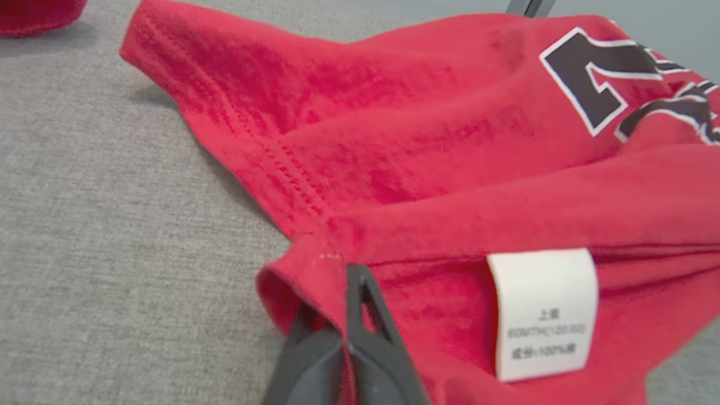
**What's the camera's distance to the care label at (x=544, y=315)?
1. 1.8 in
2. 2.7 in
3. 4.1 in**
3. 4.1 in

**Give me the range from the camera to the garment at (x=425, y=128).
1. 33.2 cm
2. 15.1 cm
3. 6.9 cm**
2. 15.1 cm

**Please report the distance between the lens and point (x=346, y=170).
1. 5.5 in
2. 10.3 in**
1. 5.5 in

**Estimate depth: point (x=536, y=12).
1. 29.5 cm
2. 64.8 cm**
2. 64.8 cm

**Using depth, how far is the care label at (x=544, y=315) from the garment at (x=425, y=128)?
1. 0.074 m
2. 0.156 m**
1. 0.074 m

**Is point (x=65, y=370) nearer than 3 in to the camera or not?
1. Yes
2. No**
2. No

